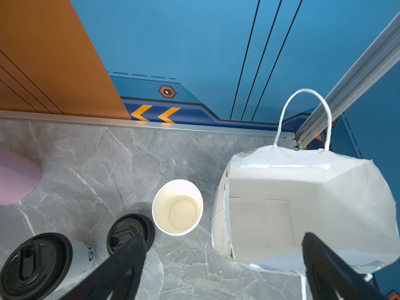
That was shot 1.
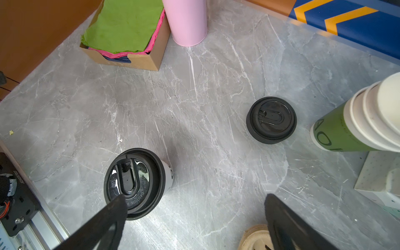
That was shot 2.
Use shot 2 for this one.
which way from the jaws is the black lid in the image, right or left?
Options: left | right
right

